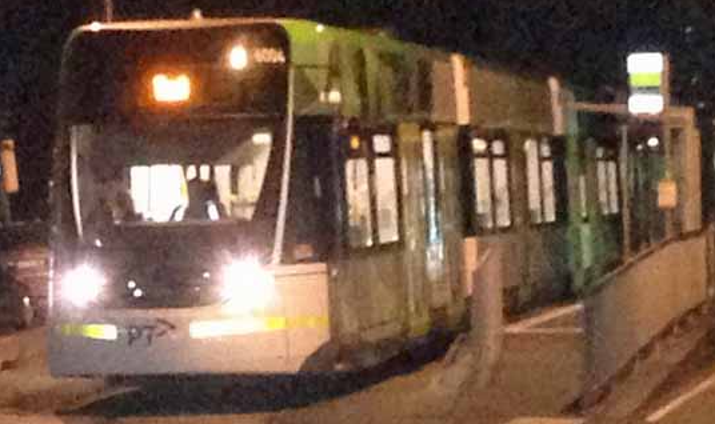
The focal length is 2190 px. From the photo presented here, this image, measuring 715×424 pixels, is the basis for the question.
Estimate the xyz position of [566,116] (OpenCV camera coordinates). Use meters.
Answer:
(2.92, -1.33, 30.56)

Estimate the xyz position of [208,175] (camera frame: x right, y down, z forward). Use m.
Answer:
(-1.28, -0.31, 18.76)

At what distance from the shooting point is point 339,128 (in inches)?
768

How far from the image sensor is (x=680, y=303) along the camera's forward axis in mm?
24322

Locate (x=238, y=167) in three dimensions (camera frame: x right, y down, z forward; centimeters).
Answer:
(-103, -38, 1882)

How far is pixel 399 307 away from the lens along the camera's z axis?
21.2 m

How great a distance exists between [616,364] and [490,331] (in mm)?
1188

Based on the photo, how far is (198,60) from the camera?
1923cm

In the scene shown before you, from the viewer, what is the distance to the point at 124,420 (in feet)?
61.9

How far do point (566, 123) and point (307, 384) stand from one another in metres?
9.98

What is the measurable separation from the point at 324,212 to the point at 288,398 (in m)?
2.37

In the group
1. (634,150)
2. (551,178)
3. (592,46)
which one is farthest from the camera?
(592,46)

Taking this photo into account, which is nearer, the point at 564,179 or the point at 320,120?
the point at 320,120

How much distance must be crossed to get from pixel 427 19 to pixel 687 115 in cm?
1758

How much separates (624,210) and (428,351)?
1027 cm

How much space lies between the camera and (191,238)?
1868 cm

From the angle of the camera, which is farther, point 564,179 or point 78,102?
point 564,179

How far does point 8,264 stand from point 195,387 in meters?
12.3

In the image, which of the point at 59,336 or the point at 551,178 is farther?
the point at 551,178

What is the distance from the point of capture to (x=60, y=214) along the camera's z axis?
19.0 metres

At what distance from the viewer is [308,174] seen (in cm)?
1891

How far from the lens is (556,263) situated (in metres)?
29.2

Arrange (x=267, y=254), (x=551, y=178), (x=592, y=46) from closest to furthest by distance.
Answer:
(x=267, y=254), (x=551, y=178), (x=592, y=46)
